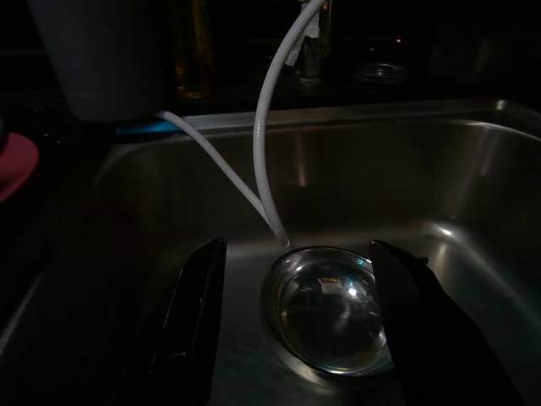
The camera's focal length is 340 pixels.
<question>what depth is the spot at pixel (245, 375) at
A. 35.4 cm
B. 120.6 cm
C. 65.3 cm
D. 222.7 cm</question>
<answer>A</answer>
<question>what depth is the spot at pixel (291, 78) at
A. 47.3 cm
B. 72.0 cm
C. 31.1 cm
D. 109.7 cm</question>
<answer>A</answer>
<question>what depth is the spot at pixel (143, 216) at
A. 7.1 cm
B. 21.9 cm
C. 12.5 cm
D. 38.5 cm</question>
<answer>D</answer>
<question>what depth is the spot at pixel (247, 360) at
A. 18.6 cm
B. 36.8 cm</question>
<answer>B</answer>
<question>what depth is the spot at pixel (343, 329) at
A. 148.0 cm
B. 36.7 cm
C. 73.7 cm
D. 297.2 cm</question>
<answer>B</answer>
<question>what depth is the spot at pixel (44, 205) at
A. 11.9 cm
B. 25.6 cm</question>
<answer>B</answer>
